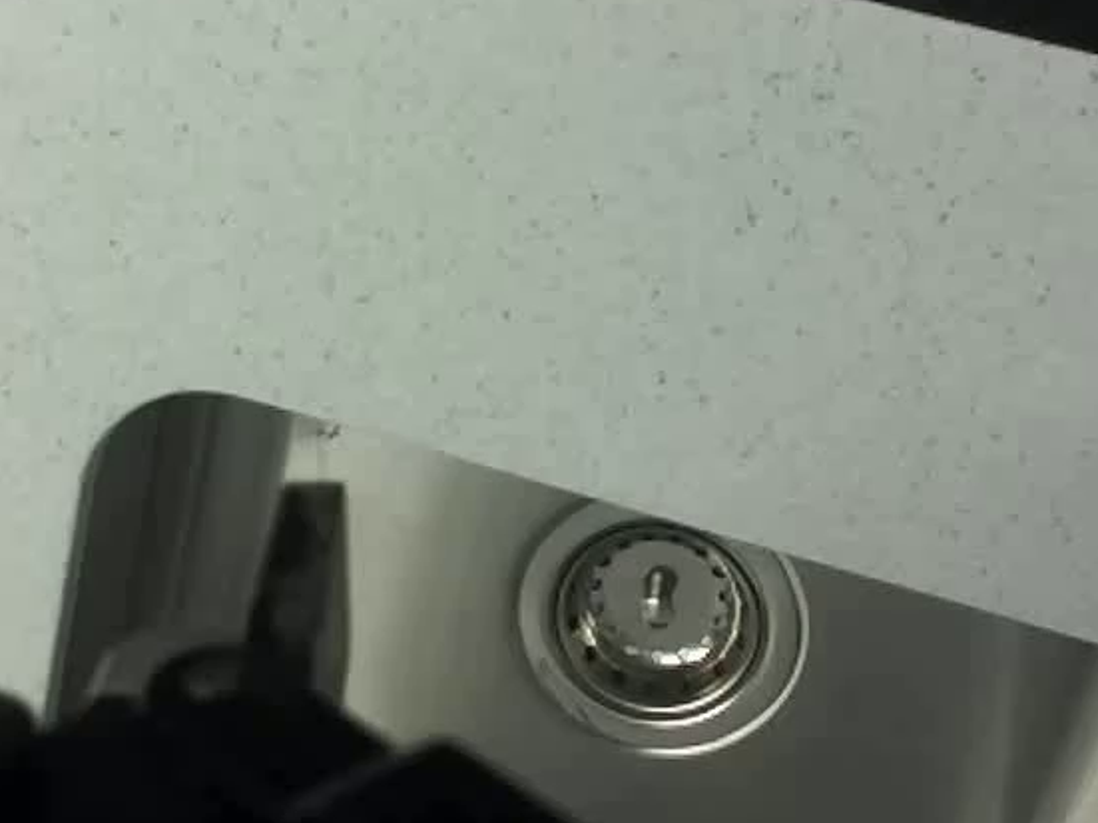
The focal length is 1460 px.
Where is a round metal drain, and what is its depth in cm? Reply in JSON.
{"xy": [660, 620], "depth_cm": 61.9}
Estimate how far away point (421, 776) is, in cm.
9.6
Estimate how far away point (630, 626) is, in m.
0.622
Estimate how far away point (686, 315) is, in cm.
40.6
